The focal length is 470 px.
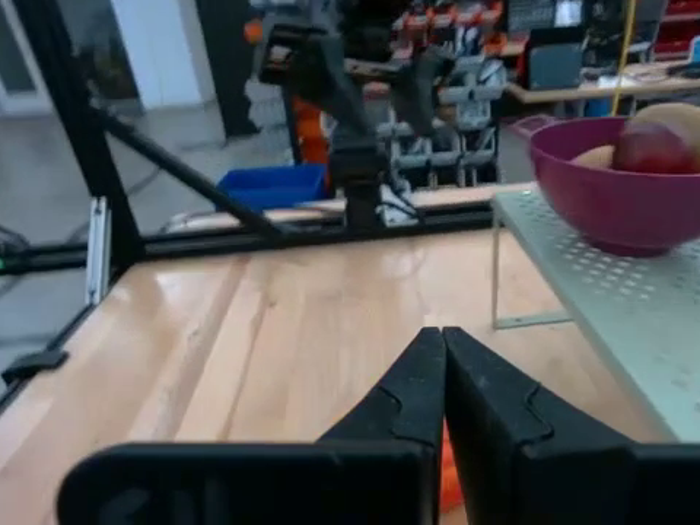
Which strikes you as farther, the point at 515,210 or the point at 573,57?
the point at 573,57

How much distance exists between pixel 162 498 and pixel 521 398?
0.164ft

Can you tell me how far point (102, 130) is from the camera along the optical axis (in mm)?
662

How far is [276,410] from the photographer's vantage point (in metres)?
0.442

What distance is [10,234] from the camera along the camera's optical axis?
0.827 metres

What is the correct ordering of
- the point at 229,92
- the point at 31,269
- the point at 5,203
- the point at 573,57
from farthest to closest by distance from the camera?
1. the point at 229,92
2. the point at 5,203
3. the point at 573,57
4. the point at 31,269

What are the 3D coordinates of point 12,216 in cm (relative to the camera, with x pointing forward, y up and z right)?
(311.0, 28.4, -208.2)

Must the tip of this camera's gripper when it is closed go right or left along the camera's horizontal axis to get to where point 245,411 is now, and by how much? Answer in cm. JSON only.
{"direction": "left", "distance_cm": 11.6}

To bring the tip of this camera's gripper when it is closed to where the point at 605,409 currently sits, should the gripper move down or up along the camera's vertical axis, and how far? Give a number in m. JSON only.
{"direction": "down", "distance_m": 0.108}

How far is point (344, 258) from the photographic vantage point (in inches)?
27.23

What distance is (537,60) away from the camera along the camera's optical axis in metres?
2.067

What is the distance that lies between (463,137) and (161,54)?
12.168 ft

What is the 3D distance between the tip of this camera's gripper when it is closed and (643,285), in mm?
235

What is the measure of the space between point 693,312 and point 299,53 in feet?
1.068

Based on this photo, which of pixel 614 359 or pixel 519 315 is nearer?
pixel 614 359

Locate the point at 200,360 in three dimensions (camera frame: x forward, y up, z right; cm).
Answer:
(52.1, -10.6, -15.8)

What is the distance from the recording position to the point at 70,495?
0.123 feet

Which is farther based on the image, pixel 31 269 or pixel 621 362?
pixel 31 269

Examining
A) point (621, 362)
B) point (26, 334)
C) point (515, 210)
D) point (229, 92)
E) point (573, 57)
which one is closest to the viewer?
point (621, 362)

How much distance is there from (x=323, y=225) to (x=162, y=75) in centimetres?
482.4

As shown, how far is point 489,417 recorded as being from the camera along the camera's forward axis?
2.61 inches

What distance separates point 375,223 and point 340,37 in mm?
358

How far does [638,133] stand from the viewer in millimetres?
289

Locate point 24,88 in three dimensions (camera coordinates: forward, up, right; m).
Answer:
(4.991, 1.738, -3.231)

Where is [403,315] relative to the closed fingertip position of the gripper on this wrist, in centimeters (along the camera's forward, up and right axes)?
(43.9, -4.3, 4.2)

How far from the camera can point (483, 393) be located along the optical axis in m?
0.071

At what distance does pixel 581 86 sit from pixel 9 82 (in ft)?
17.597
